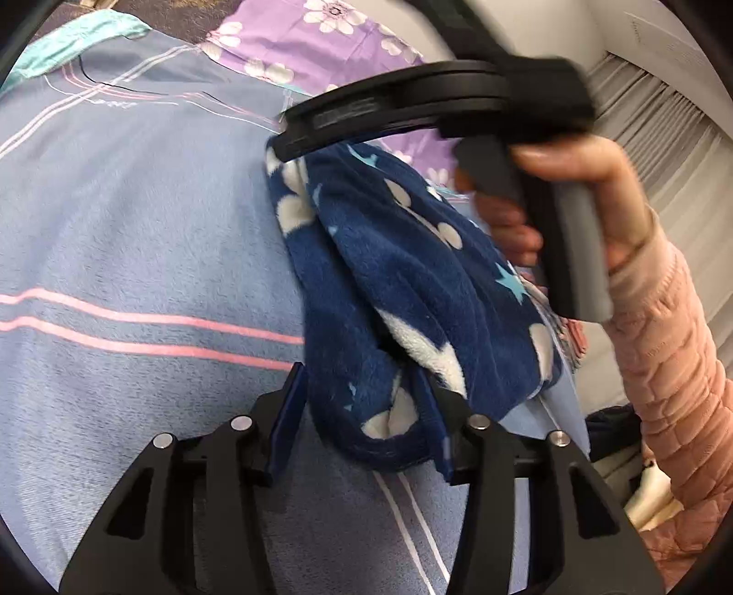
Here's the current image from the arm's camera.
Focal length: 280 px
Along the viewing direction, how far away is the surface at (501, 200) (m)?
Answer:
0.111 m
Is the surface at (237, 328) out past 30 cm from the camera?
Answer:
no
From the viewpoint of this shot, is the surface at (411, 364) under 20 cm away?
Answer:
yes
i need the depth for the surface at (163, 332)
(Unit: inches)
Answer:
3.9 in
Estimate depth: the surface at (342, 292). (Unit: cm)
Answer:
13.8 cm
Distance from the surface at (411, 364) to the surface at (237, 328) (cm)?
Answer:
8.1 cm
